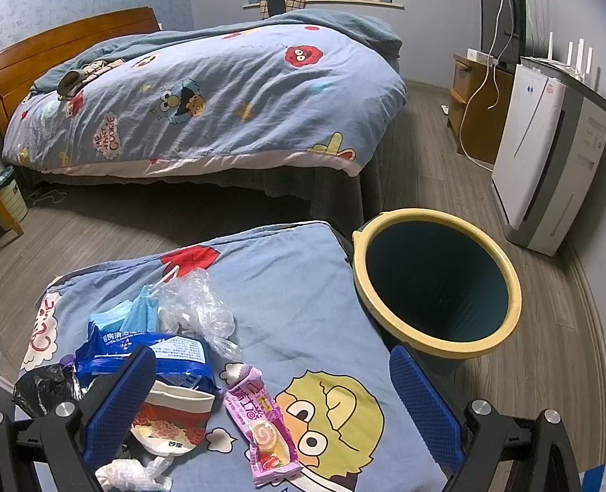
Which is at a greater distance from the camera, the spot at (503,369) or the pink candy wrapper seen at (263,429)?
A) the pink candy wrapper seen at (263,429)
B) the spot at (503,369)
B
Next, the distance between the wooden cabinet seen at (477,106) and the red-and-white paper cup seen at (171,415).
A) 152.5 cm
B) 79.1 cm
A
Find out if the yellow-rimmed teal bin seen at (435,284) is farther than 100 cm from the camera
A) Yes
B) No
B
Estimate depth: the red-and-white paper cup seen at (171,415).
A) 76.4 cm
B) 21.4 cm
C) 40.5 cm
B
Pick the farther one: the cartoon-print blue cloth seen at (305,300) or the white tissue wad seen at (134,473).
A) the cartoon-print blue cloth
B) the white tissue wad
A
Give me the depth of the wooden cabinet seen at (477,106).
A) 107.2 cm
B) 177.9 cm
A
